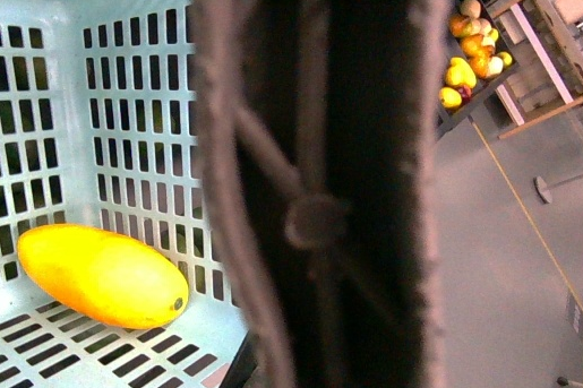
Report the longest visible dimension of the mango.
[a] 11.8 cm
[b] 24.5 cm
[c] 2.7 cm
[d] 5.7 cm
Answer: a
Before the grasp: does the mango fit within a 8.9 cm grip aperture?
[a] Yes
[b] No
Answer: a
